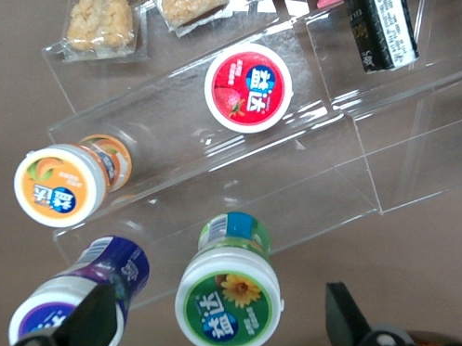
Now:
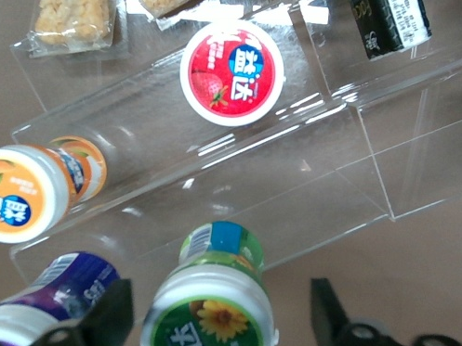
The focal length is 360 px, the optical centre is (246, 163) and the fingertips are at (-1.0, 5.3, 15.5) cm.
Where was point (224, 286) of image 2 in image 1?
[241, 264]
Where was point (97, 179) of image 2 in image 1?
[124, 173]
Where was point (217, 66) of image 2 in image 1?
[235, 82]
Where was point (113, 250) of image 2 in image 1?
[141, 235]
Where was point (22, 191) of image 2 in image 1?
[69, 184]
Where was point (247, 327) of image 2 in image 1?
[260, 296]
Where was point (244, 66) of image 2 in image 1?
[258, 83]
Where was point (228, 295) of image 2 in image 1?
[245, 271]
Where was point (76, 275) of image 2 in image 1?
[114, 255]
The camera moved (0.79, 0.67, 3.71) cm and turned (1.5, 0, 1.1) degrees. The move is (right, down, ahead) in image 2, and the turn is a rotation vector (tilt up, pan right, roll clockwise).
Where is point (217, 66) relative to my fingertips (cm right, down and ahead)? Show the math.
Match in image 1: (235, 82)
Lens distortion: small
Without the rotation = (235, 82) rotated by (-1.5, 0, -1.1) degrees = (234, 92)
Shift in y = 92 − 66 = 26 px
Pixels from centre = 92 − 163 = -71 px
Depth = (focal length × move down − pixels from centre × move ahead) ÷ shift = (360 × 0.67 − (-71) × 3.71) ÷ 26 = (241.2 − (-263.41)) ÷ 26 = 504.61 ÷ 26 = 19.4 cm
Right of the camera = (x − centre x) × depth ÷ focal length = (217 − 246) × 19.4 ÷ 360 = -1.6 cm
Down from the camera = (y − centre y) × depth ÷ focal length = (66 − 163) × 19.4 ÷ 360 = -5.2 cm
From the fingertips = (right, down, depth) − fingertips = (-1.6, -5.2, 19.4) − (-1.0, 5.3, 15.5) = (-0.6, -10.5, 3.9) cm
Is that point where the fingertips would close? no
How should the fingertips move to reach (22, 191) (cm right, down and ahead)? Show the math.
Match in image 1: (69, 184)
Lens distortion: small
Without the rotation = (69, 184) rotated by (-1.5, 0, -1.1) degrees = (69, 197)
Shift in x = 69 − 22 = 47 px
Pixels from centre = 69 − 246 = -177 px
Depth = (focal length × move right − pixels from centre × move ahead) ÷ shift = (360 × 0.79 − (-177) × 3.71) ÷ 47 = (284.4 − (-656.67)) ÷ 47 = 941.07 ÷ 47 = 20.0 cm
Right of the camera ≈ -12.6 cm
Down from the camera ≈ 1.6 cm
From the fingertips = (right, down, depth) − fingertips = (-12.6, 1.6, 20.0) − (-1.0, 5.3, 15.5) = (-11.6, -3.7, 4.5) cm
Is that point where the fingertips would close? no
